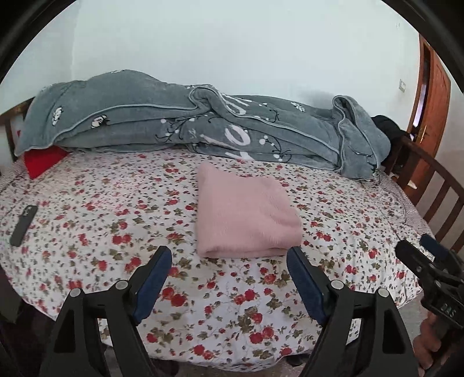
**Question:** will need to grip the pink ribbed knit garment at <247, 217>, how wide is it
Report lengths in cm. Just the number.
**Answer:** 19.2

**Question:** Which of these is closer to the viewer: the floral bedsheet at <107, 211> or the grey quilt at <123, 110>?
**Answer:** floral bedsheet

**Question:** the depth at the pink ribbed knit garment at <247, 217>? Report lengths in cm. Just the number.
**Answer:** 31.5

